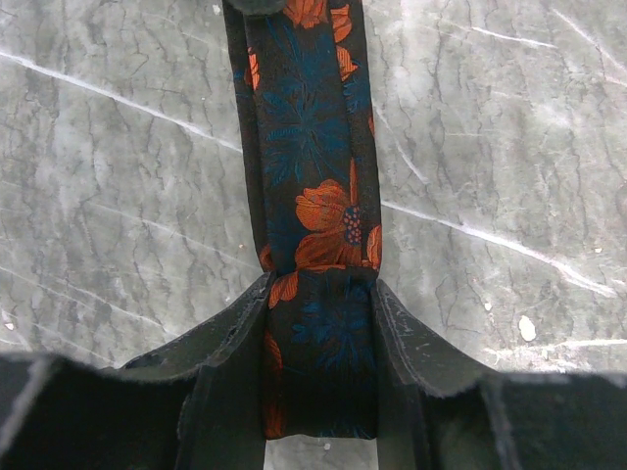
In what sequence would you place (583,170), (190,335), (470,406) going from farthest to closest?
(583,170) → (190,335) → (470,406)

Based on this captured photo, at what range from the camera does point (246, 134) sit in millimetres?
161

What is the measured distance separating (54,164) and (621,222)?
21.8 centimetres

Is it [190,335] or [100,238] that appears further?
[100,238]

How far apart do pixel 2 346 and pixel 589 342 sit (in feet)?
0.72

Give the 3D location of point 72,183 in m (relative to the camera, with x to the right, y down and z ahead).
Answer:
(-0.096, -0.020, 0.175)

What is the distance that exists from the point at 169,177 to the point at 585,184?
0.16 metres

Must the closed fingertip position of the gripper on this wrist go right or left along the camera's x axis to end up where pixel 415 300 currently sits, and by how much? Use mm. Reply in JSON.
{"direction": "right", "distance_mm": 32}

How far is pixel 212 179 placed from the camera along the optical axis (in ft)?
0.55

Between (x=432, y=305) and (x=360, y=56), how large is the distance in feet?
0.32

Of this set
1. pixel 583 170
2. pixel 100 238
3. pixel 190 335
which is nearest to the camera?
pixel 190 335

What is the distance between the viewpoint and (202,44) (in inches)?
6.83

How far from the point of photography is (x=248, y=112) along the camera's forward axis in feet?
0.53

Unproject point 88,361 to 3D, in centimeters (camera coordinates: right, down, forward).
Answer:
(-8.5, 4.8, 16.5)

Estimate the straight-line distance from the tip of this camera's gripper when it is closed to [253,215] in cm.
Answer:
3.9

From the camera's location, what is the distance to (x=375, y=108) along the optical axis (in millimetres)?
160

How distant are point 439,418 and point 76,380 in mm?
38

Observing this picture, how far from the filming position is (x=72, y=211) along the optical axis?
0.569 ft

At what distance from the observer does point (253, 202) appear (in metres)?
0.16

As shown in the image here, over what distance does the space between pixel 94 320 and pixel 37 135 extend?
79mm

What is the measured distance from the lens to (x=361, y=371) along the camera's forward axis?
4.54 inches

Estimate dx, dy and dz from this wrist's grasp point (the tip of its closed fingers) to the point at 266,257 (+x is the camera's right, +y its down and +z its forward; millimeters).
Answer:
(-22, -10, 5)

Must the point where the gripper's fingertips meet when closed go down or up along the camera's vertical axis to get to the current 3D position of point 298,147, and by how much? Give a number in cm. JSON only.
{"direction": "up", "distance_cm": 4.9}

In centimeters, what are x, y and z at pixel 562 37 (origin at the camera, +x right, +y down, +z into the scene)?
(9.5, -7.5, 15.3)

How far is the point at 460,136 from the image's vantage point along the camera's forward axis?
0.507 feet

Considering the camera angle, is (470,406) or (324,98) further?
(324,98)
